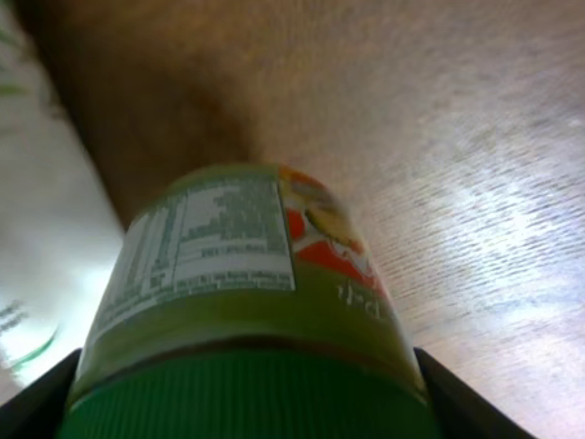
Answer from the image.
> What is the Euclidean distance between the bottle near (236, 279) and pixel (80, 30)?
about 10.1 cm
> how about the bottle near (236, 279), is it farther than 5 cm from the camera
yes
> Depth ordering question: pixel (150, 93) in front of pixel (112, 338) relative to the camera?
no
> how far is it pixel (574, 331) to pixel (146, 150)
about 19.9 cm
> Please estimate how far pixel (150, 93) lies from pixel (399, 80).
about 8.0 cm
> Please compute the straight-line distance between pixel (443, 233) and pixel (112, 338).
about 13.5 cm
> i need the depth for pixel (80, 30)
about 11.9 cm
